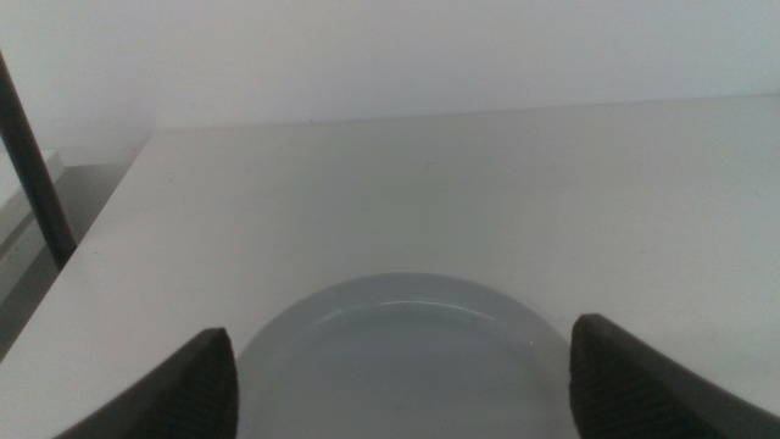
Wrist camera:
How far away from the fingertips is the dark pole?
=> Around 39.0 centimeters.
